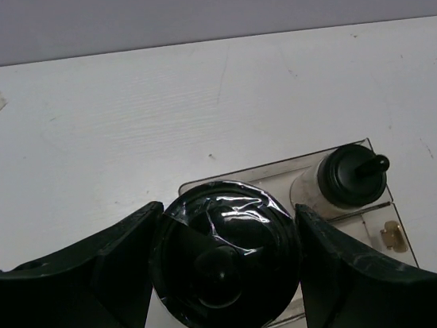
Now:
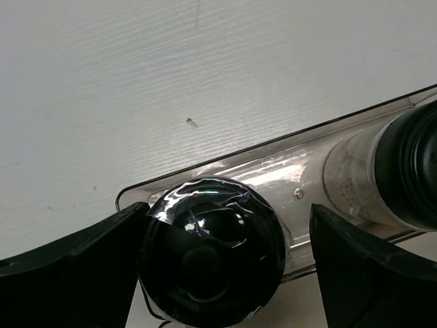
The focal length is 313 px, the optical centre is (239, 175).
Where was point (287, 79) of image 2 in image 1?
[270, 137]
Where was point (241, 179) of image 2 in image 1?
hidden
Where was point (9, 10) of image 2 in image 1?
[104, 80]
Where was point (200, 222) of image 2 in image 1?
moved
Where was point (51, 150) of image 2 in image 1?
[121, 166]
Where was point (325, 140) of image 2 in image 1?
[291, 174]
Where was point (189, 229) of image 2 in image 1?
moved
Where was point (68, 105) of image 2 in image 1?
[135, 139]
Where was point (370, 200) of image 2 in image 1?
[316, 198]
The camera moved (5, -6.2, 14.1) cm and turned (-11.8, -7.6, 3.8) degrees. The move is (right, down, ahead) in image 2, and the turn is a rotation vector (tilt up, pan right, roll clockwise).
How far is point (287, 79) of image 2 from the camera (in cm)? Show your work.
Same point in image 1: (270, 137)
Lens distortion: small
Corrected for the turn = (270, 137) rotated by (11.8, 7.6, -3.8) degrees = (310, 64)
Shift in x = 310 - 287 = 23 px
Pixels from centre = 310 - 239 = 71 px
Depth = (focal length × move right - pixels from centre × move ahead) / shift = (313 × 5 - 71 × 14.1) / 23 = (1565 - 1001.1) / 23 = 563.9 / 23 = 24.5 cm
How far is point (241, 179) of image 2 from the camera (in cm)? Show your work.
Same point in image 1: hidden, so can't triangulate
Estimated depth ≈ 23.9 cm
